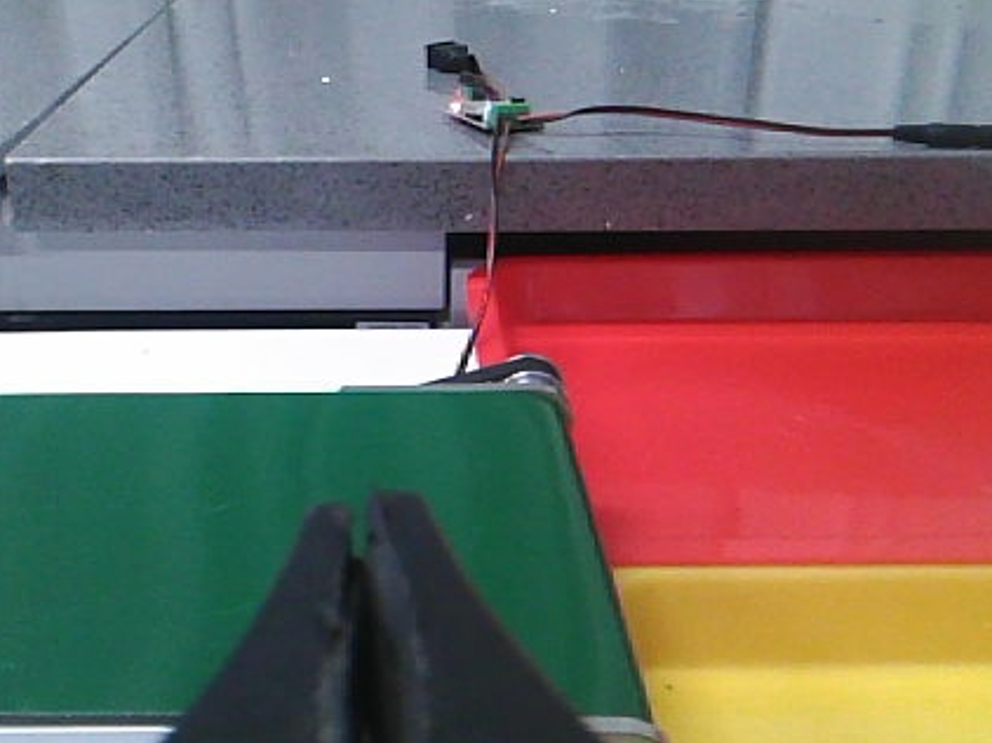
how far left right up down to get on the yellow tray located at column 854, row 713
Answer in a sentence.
Along its own axes, the gripper should go toward the yellow tray located at column 854, row 713 by 0.146 m to the right and 0.175 m down.
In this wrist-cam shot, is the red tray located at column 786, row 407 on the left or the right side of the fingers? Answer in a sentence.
The red tray located at column 786, row 407 is positioned to the gripper's right.
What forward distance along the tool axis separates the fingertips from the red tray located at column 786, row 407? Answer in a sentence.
The gripper's remaining advance to be level with the red tray located at column 786, row 407 is 0.369 m.
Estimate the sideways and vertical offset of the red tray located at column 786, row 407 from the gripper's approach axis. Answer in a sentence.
To line the gripper up with the red tray located at column 786, row 407 in its own frame, it should move 0.188 m to the right and 0.167 m down.
